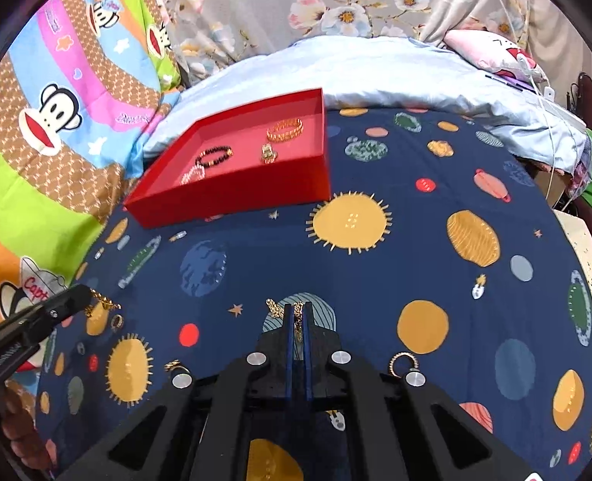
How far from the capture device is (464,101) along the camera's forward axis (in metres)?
0.295

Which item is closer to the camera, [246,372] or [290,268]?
[246,372]

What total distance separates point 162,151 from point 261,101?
0.249m

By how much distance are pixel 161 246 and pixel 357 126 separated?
11.81 inches

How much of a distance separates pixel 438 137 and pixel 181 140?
394mm

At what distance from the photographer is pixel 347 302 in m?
0.151

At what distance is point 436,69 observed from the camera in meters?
0.446

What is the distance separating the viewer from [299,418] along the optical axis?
11.0cm

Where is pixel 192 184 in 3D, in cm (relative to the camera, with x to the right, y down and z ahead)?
(-9.8, -5.4, 20.9)

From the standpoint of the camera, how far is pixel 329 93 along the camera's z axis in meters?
0.347

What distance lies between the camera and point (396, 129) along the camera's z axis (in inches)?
11.28

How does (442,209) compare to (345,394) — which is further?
(442,209)

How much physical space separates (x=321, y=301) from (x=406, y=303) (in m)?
0.057

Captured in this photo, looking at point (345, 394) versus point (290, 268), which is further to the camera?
point (290, 268)

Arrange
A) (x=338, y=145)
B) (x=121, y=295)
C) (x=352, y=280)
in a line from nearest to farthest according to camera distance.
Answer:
(x=352, y=280), (x=121, y=295), (x=338, y=145)

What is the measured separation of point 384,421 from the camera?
0.045 metres

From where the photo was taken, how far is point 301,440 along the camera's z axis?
0.100 meters

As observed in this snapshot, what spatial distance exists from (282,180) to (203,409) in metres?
0.178

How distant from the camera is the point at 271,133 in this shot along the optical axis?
0.350 meters

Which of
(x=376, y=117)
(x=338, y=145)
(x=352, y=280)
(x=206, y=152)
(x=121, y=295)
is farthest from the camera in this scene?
(x=206, y=152)

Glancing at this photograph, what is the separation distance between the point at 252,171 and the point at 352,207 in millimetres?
92

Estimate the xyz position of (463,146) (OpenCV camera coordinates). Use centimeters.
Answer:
(21.9, -12.8, 24.1)

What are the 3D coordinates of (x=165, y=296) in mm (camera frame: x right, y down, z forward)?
(-120, 49, 191)
